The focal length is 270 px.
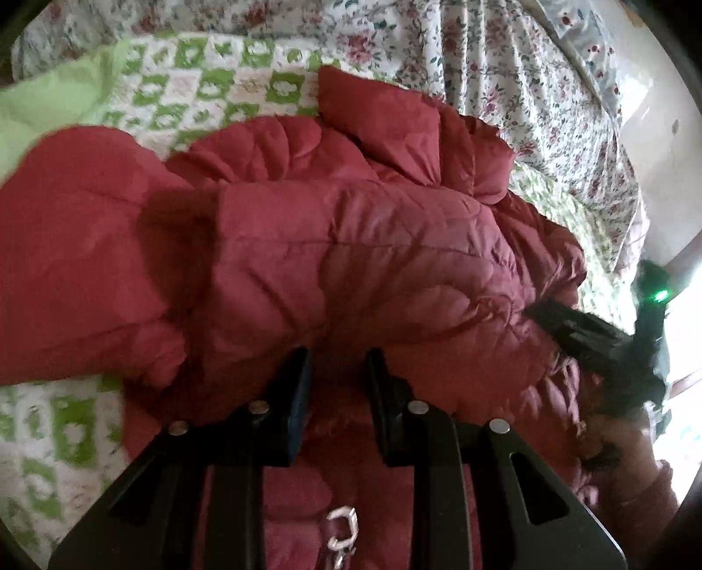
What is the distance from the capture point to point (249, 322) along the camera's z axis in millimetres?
104

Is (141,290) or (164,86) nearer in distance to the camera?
(141,290)

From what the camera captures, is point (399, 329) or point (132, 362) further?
point (399, 329)

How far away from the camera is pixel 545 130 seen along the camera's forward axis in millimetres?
349

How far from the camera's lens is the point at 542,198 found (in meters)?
0.391

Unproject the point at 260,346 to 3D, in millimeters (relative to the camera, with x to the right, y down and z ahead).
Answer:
(-32, 25, 108)

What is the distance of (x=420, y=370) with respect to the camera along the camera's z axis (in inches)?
4.65

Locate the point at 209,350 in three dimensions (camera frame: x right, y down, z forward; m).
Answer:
(-0.052, 0.026, 0.099)

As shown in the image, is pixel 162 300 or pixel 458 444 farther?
pixel 162 300

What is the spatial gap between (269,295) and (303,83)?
0.273 meters

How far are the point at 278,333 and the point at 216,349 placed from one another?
0.027m

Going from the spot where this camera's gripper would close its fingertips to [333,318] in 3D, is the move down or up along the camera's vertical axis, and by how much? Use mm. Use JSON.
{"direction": "up", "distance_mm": 20}

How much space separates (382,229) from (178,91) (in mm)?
286

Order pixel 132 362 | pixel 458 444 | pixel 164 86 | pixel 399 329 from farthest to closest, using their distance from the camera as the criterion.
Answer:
pixel 164 86 → pixel 399 329 → pixel 132 362 → pixel 458 444

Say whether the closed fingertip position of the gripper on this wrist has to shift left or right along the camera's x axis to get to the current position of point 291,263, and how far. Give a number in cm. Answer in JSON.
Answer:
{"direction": "left", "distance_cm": 1.9}

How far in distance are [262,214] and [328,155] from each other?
11.2cm

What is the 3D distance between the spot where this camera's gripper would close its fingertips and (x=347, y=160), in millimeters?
152

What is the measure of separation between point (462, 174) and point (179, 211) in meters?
0.272

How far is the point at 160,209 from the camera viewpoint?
3.88 inches

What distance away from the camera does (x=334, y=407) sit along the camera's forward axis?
108mm

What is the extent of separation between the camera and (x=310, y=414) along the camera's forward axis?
0.348 feet

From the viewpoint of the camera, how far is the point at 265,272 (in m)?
0.108

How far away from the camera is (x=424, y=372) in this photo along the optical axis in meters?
0.118

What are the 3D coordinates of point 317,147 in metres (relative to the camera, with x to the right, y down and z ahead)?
(-0.016, -0.109, 0.192)

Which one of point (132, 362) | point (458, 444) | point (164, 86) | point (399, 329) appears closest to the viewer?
point (458, 444)

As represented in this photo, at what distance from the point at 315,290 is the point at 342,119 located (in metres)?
0.185

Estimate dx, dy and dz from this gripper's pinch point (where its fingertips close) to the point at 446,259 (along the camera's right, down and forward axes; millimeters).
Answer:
(57, -49, 4)
